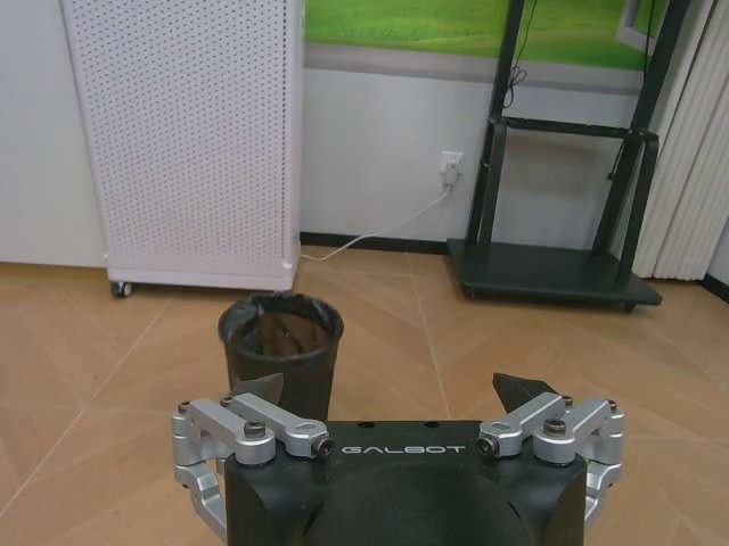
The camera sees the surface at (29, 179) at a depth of 1264 mm.
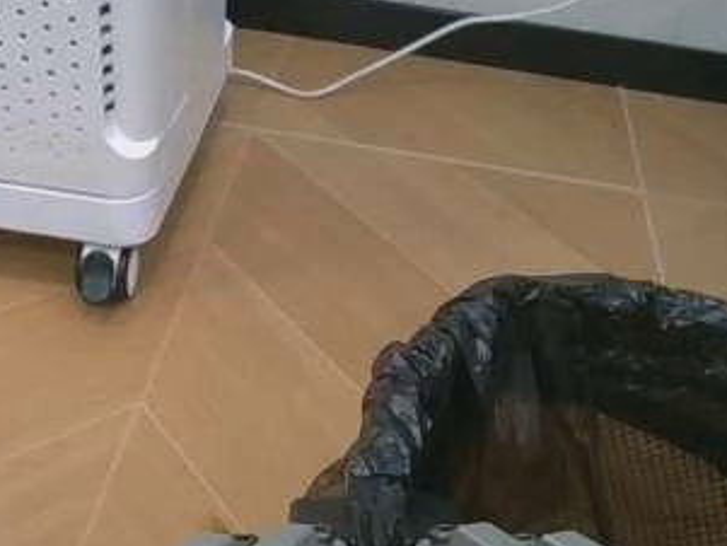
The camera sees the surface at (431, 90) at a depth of 1098 mm.
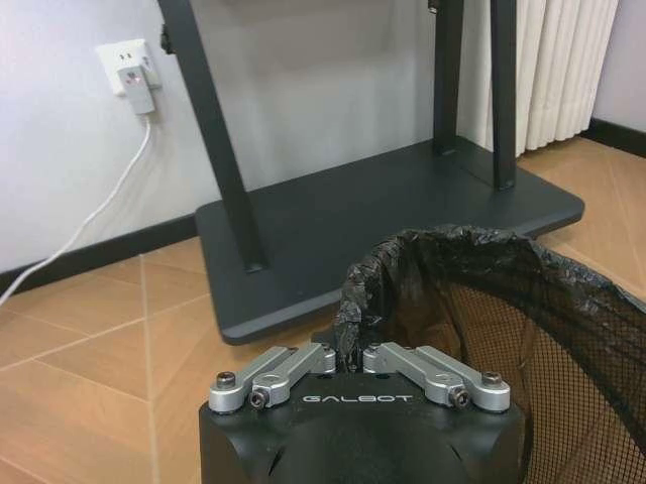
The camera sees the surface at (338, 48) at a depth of 879 mm.
